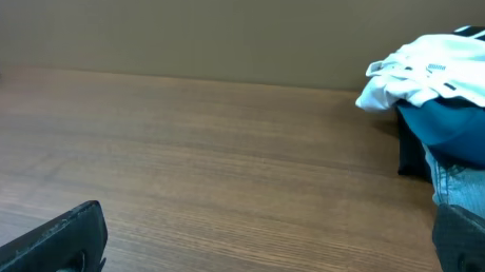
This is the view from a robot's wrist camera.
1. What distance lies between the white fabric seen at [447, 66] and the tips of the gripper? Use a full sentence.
The gap from the gripper tips to the white fabric seen at [447, 66] is around 14.5 in.
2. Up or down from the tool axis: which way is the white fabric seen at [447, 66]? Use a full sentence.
To aim directly at the white fabric seen at [447, 66], the end effector must shift, in its own frame, down.
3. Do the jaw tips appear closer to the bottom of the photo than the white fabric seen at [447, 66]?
Yes.
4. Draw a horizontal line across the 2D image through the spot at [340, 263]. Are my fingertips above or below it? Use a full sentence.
The fingertips appear above the spot at [340, 263] in the 2D image.
